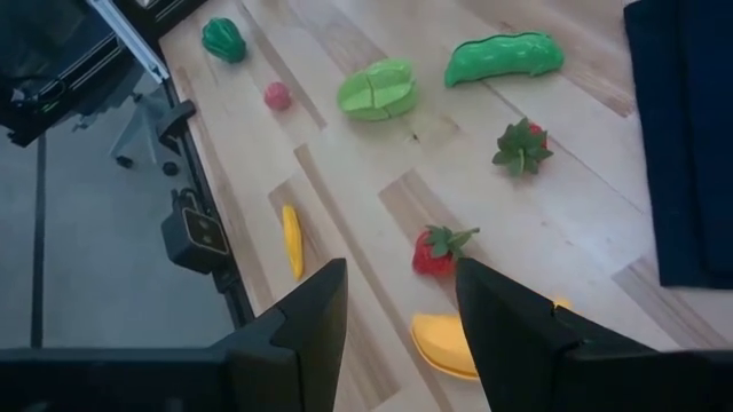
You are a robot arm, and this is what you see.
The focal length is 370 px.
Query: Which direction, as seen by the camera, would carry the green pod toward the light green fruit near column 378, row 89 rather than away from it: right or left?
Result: Left
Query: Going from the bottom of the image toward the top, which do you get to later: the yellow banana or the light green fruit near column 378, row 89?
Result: The light green fruit
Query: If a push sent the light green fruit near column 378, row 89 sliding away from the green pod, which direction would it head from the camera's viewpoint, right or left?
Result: Left
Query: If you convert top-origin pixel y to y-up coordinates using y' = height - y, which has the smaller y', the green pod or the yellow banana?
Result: The yellow banana
